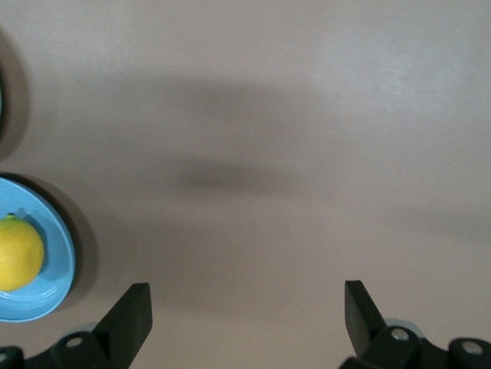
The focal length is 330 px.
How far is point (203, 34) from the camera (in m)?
0.343
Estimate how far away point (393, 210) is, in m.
0.365
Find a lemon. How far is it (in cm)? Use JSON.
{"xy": [15, 254], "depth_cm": 36.7}
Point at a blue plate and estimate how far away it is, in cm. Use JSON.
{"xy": [54, 250], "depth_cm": 40.7}
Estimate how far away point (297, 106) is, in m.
0.350
